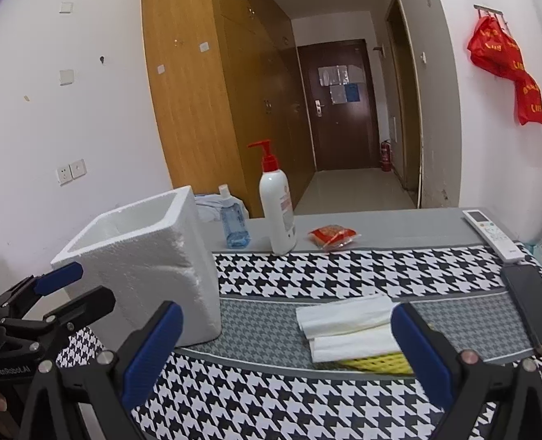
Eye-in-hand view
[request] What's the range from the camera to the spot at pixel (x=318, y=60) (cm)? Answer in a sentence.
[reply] It's about 319.8 centimeters away.
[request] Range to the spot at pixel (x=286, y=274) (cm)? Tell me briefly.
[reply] Around 39.4 centimeters.
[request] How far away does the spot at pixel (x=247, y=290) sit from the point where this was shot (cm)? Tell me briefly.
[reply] 37.4 centimeters or so.
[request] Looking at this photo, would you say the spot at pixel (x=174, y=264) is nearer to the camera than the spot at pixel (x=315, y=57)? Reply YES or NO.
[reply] YES
